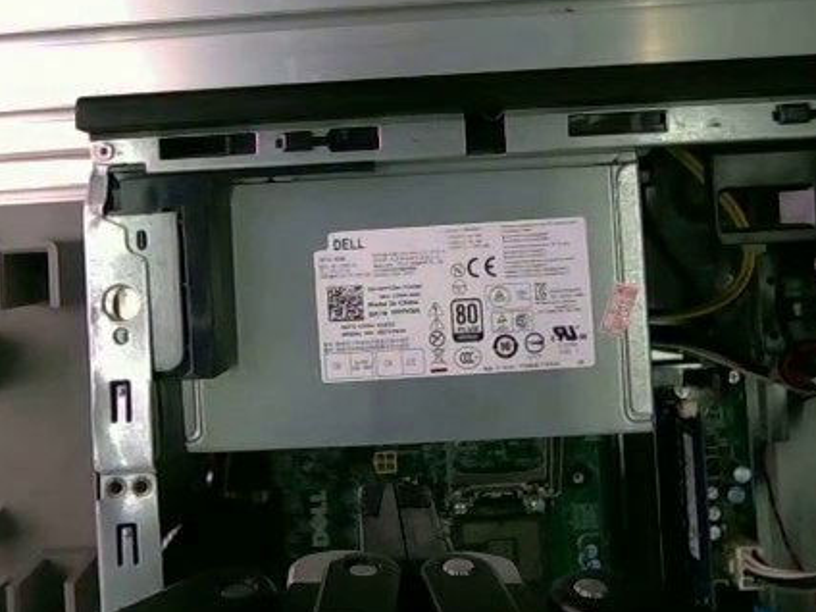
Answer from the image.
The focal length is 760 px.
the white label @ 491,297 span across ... 42 millimetres
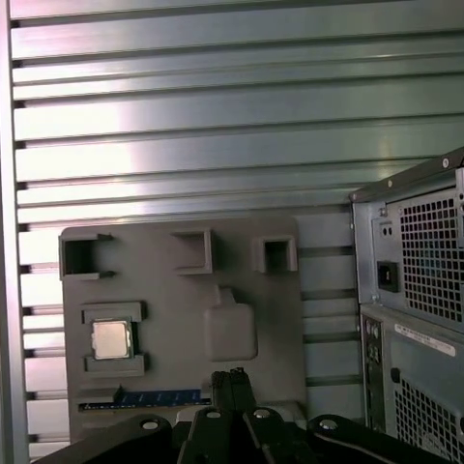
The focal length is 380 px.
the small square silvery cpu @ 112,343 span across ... 34 millimetres
